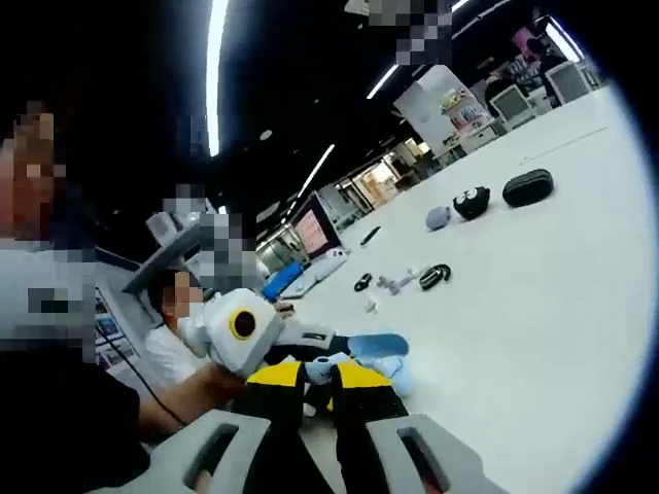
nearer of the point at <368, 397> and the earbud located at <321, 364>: The point at <368, 397>.
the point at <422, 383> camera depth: 0.13 m.
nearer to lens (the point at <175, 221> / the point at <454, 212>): The point at <454, 212>.
